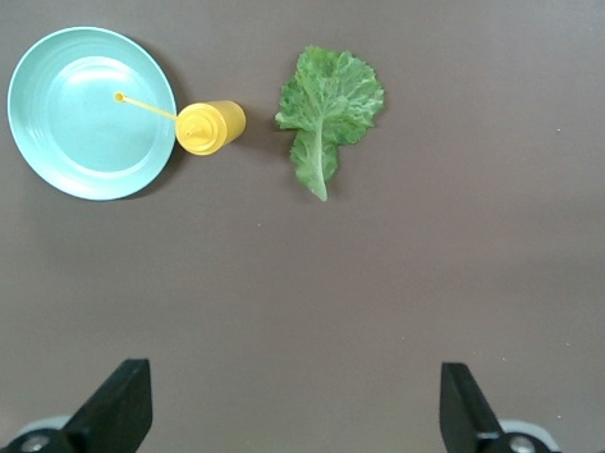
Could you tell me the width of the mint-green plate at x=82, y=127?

6.5 inches

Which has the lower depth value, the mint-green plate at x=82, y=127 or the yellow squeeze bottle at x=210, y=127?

The yellow squeeze bottle

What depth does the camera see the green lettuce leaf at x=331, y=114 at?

22.5 inches

